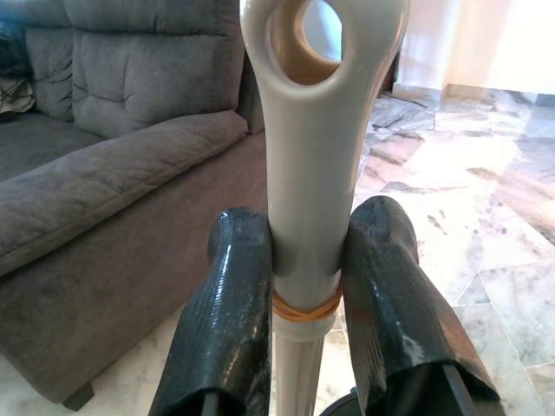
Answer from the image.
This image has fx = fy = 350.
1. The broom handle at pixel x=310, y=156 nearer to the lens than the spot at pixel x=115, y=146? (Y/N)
Y
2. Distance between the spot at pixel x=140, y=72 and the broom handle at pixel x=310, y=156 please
98.6 centimetres
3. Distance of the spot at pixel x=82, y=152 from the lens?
76.1 centimetres
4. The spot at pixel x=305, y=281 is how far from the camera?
9.4 centimetres
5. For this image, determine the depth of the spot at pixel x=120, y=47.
98.8 centimetres
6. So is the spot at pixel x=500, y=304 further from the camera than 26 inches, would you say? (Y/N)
Y
